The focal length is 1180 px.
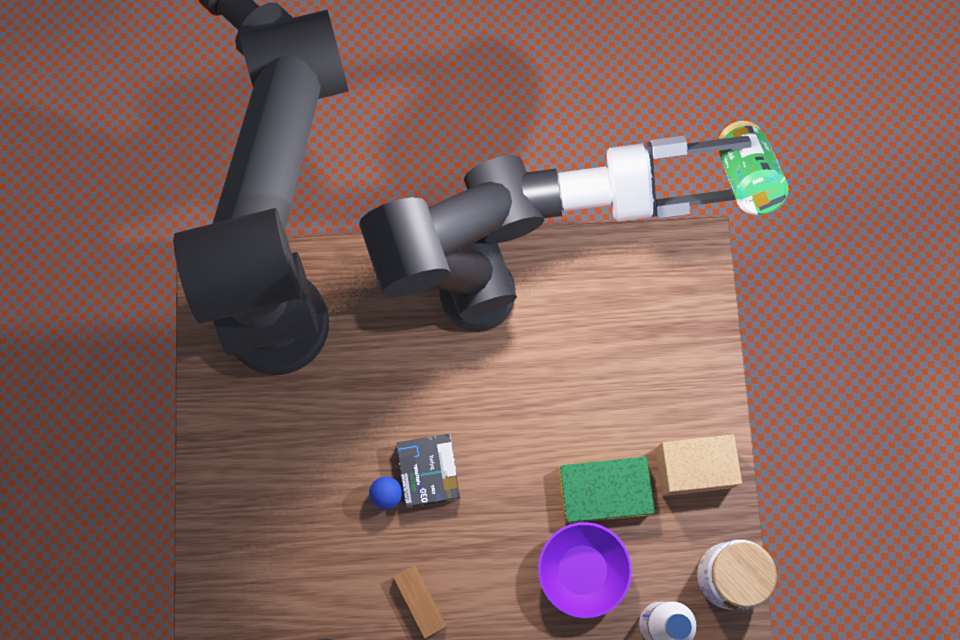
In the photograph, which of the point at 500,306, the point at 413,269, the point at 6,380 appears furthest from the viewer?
the point at 6,380

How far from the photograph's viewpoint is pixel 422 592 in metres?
1.509

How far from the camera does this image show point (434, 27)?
2.407 m

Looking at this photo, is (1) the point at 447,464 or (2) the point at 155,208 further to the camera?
(2) the point at 155,208

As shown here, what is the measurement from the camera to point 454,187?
2328 millimetres

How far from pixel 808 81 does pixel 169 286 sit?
1.338 metres

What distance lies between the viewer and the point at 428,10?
2416 mm

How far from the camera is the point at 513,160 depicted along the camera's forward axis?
57.29 inches

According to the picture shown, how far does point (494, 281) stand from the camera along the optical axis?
1480mm

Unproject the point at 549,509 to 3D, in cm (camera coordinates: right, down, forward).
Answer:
(9.2, 25.0, 155.1)

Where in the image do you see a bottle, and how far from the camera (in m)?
(667, 622), 1.386 m

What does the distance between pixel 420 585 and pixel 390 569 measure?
4.8cm

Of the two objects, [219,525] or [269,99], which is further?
[219,525]

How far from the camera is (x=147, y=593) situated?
214.4 centimetres

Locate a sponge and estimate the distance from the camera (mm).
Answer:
(606, 490), 1527 mm

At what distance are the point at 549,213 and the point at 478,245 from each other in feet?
0.330

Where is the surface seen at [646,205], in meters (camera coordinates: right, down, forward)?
(0.206, -0.141, 1.454)

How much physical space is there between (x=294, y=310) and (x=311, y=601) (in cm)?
38.4

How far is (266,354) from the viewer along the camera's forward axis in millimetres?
1560
